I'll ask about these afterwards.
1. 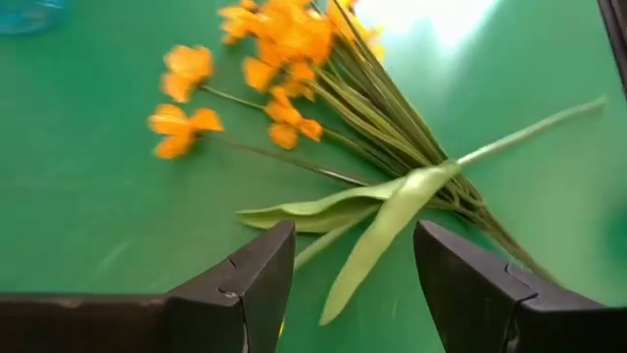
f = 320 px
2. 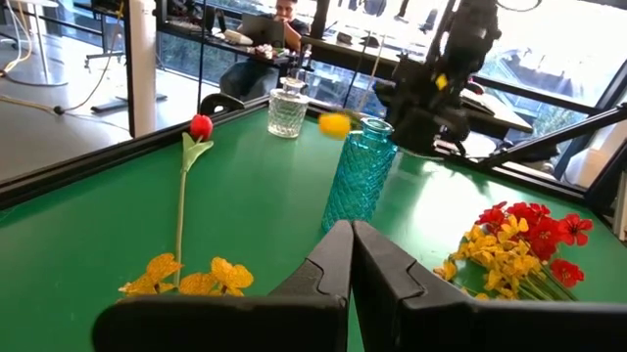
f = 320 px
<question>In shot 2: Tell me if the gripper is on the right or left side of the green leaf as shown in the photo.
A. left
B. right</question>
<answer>B</answer>
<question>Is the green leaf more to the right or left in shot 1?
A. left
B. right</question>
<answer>B</answer>
